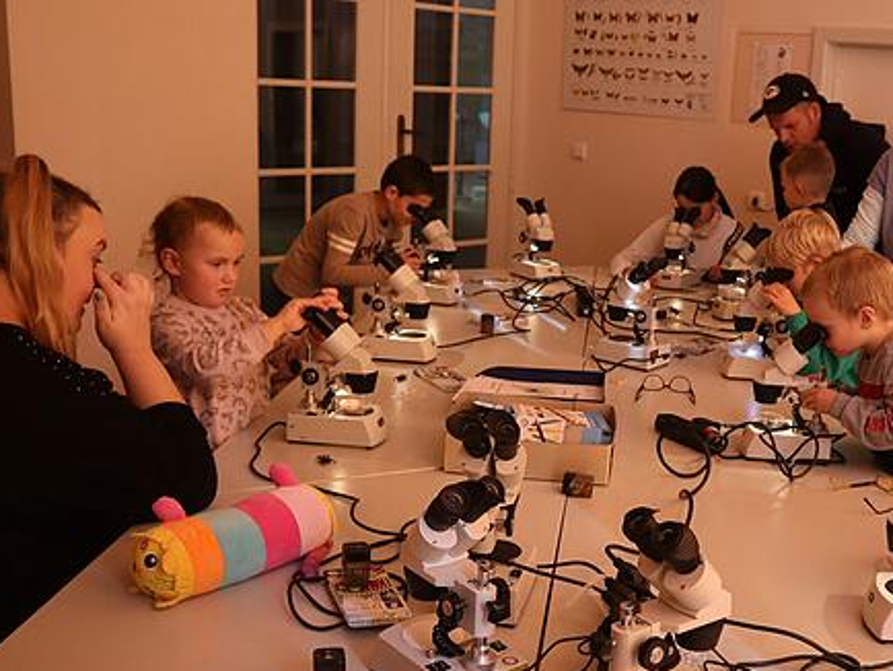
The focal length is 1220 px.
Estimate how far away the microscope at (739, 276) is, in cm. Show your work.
Opposite edges: (744, 223), (741, 317)
Physical size ≈ 31.4 cm
Size in pixels = sqrt((744 - 741)^2 + (317 - 223)^2) = 94 px
Depth = focal length * physical size / size in pixels = 1220 * 31.4 / 94 = 407.5 cm
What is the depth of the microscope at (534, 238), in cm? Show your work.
Opposite edges: (537, 198), (537, 280)
Physical size ≈ 28.4 cm
Size in pixels = 280 - 198 = 82 px
Depth = focal length * physical size / size in pixels = 1220 * 28.4 / 82 = 422.5 cm
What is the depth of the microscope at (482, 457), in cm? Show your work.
Opposite edges: (476, 402), (514, 558)
Physical size ≈ 23.7 cm
Size in pixels = sqrt((514 - 476)^2 + (558 - 402)^2) = 161 px
Depth = focal length * physical size / size in pixels = 1220 * 23.7 / 161 = 179.6 cm
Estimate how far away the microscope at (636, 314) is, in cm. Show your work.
Opposite edges: (645, 261), (645, 370)
Physical size ≈ 29.9 cm
Size in pixels = 370 - 261 = 109 px
Depth = focal length * physical size / size in pixels = 1220 * 29.9 / 109 = 334.7 cm
